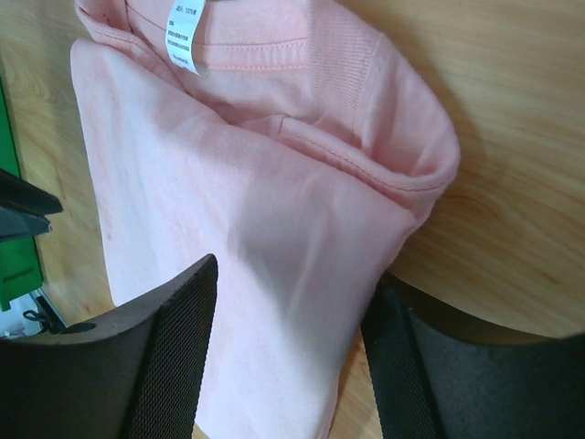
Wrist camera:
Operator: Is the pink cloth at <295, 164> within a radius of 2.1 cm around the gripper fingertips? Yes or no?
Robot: No
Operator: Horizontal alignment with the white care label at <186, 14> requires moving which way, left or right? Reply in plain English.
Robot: With the gripper as reference, the white care label at <186, 14> sits to the left.
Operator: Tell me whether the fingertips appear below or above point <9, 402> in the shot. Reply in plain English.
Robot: The fingertips appear above point <9, 402> in the shot.
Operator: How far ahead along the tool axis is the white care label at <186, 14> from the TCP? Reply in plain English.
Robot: The approach-axis offset between the TCP and the white care label at <186, 14> is 9.2 cm.
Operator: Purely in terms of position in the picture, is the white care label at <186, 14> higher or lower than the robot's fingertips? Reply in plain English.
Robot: In the picture, the white care label at <186, 14> appears higher than the robot's fingertips.
